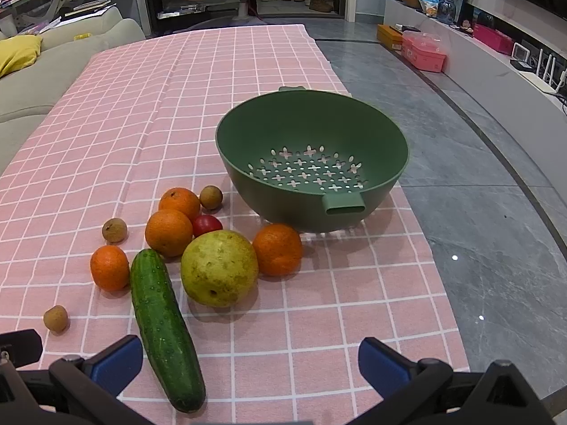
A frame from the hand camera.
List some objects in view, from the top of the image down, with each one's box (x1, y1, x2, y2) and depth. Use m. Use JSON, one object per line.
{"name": "pink plastic box", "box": [473, 24, 514, 56], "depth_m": 1.149}
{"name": "pink plastic box", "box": [402, 31, 447, 73], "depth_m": 1.489}
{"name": "green plastic colander", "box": [216, 87, 409, 232], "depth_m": 0.413}
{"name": "orange fruit", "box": [158, 187, 201, 221], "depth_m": 0.334}
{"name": "orange fruit", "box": [145, 209, 193, 257], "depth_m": 0.303}
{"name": "red round fruit", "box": [192, 215, 223, 237], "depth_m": 0.326}
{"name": "orange fruit", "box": [252, 224, 303, 276], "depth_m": 0.287}
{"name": "yellow-green round fruit", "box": [181, 230, 259, 308], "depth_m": 0.251}
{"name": "orange fruit", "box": [90, 245, 130, 292], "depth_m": 0.286}
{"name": "green cucumber", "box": [130, 249, 206, 413], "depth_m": 0.239}

